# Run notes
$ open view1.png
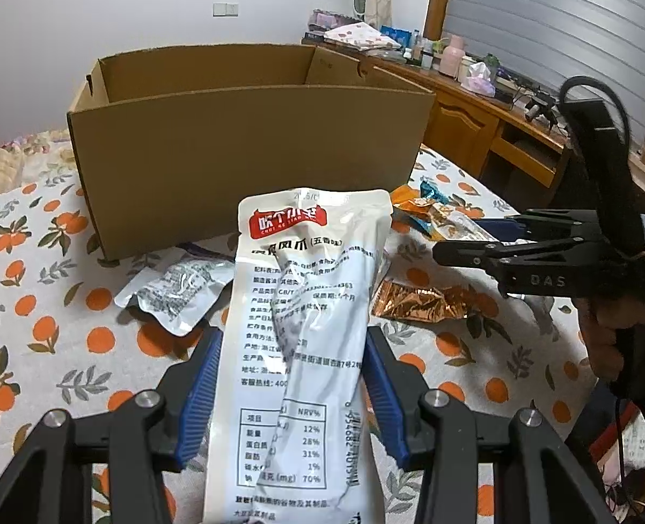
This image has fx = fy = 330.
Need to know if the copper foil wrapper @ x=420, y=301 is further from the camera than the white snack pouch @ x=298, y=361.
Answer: Yes
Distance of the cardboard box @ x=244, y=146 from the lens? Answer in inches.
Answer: 8.3 inches
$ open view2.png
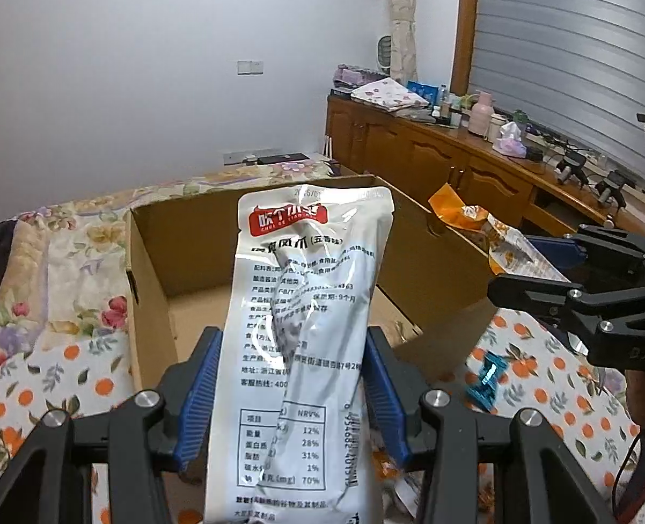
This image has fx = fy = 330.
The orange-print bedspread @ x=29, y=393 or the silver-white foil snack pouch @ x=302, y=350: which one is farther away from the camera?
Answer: The orange-print bedspread
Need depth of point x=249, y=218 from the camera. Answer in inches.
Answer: 5.9 inches
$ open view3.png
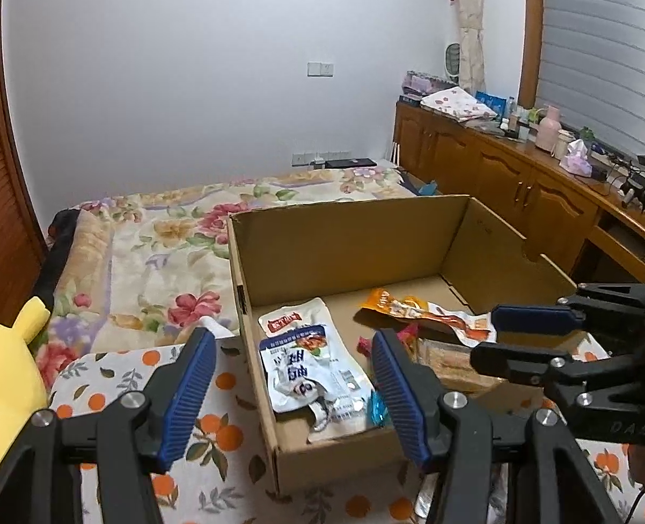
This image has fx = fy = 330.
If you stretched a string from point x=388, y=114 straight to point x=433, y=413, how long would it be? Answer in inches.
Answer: 92.4 inches
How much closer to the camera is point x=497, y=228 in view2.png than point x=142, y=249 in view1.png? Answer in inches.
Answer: 2.3 inches
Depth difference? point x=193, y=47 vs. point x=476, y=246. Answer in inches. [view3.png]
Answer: 40.7 inches
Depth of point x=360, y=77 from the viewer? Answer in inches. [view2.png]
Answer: 73.5 inches
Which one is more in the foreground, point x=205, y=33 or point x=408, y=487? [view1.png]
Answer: Point x=408, y=487
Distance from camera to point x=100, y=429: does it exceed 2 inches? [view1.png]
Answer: Yes
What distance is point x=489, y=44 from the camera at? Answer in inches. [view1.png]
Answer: 53.4 inches
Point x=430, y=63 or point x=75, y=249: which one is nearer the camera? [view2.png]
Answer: Point x=75, y=249
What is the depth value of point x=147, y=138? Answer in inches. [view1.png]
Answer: 6.7 inches
